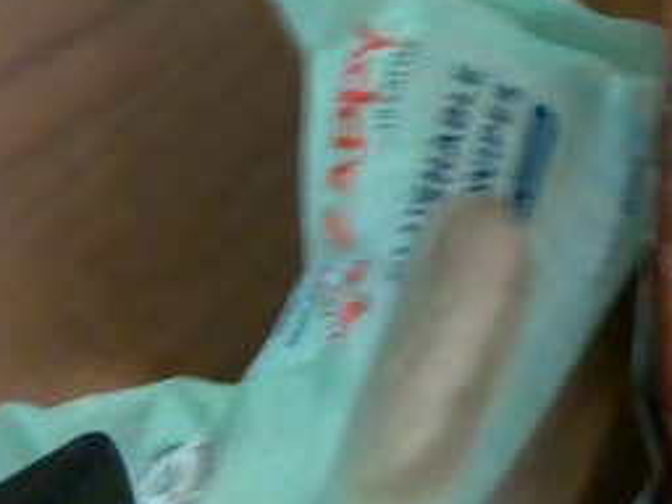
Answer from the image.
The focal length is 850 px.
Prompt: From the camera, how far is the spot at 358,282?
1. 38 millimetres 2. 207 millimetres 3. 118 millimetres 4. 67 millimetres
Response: 3. 118 millimetres

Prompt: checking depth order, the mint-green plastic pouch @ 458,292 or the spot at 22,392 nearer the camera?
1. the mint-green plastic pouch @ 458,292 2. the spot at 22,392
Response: 1. the mint-green plastic pouch @ 458,292

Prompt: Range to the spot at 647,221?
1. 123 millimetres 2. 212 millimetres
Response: 1. 123 millimetres

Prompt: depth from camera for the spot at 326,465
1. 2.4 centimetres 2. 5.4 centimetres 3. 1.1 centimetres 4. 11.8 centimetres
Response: 4. 11.8 centimetres

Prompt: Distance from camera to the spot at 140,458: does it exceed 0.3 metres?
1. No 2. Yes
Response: 1. No

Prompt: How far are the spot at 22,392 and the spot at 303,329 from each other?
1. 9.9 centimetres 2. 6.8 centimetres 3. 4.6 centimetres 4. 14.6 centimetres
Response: 2. 6.8 centimetres

